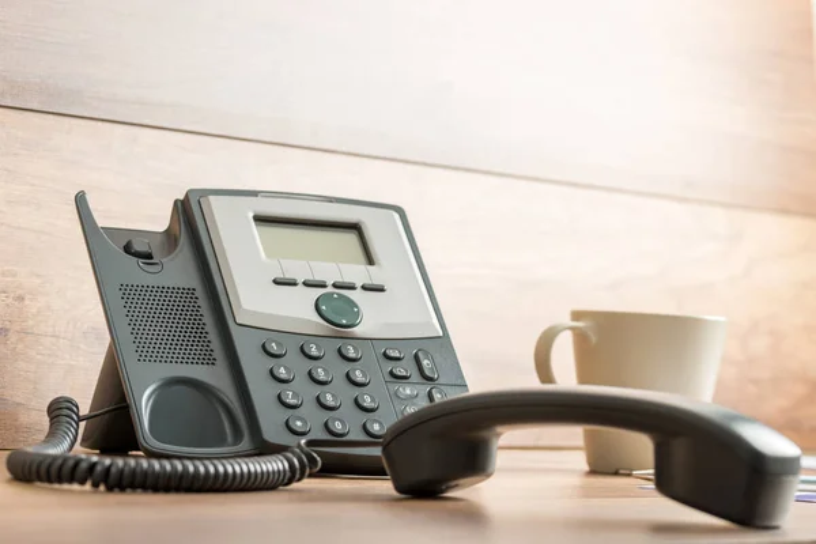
Q1. I'm about to grab the white coffee mug. How wide is it? [cm] Tell me briefly.
A1. The width of the white coffee mug is 11.8 centimetres.

Q2. Find the real distance, not the image one, between the white coffee mug at x=635, y=369 and the coiled telephone cord at x=146, y=468. [cm] Use a full sentence.
A2. The Euclidean distance from the white coffee mug at x=635, y=369 to the coiled telephone cord at x=146, y=468 measures 35.8 centimetres.

Q3. What's the straight distance from the telephone base stand at x=113, y=422 over to the telephone keypad at x=357, y=384? [cm] Use a full sentence.
A3. As the crow flies, the telephone base stand at x=113, y=422 to the telephone keypad at x=357, y=384 is 14.3 centimetres.

Q4. Tell me how long the telephone keypad at x=357, y=384 is, end to end. [cm] Use a full sentence.
A4. Taking its longest dimension, the telephone keypad at x=357, y=384 measures about 10.7 centimetres.

Q5. Determine whether the coiled telephone cord or the white coffee mug is closer to the camera. Use a full sentence.
A5. Between the coiled telephone cord and the white coffee mug, the one more in the foreground is the coiled telephone cord.

